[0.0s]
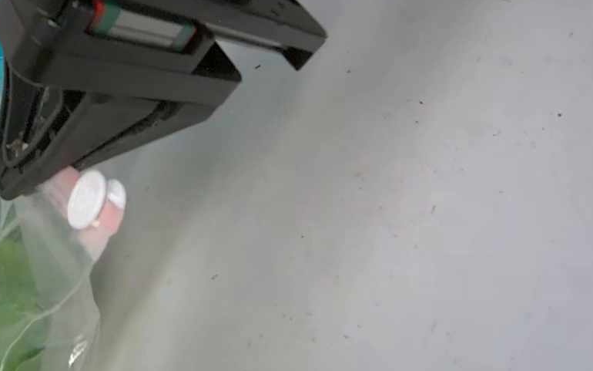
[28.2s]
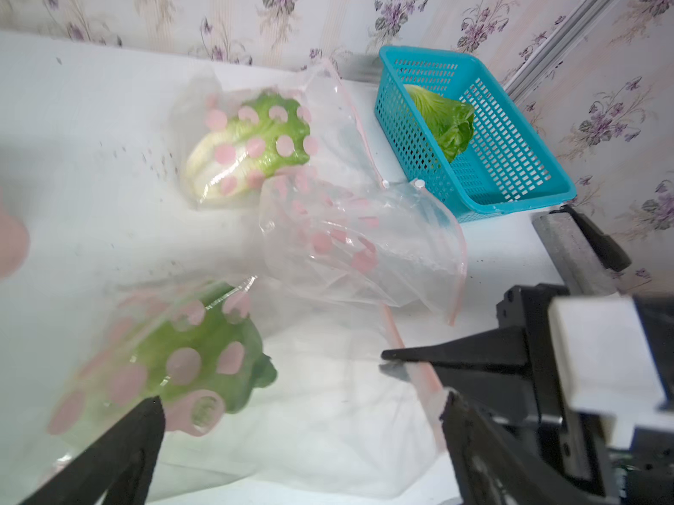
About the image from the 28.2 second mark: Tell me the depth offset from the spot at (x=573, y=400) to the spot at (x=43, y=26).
30.2 cm
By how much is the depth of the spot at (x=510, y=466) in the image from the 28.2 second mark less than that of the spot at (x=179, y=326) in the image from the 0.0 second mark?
23.7 cm
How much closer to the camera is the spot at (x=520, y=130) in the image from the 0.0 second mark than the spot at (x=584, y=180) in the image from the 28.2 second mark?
42.7 cm
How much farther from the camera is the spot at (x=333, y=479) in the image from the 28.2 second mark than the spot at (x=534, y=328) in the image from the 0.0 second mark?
4.3 cm
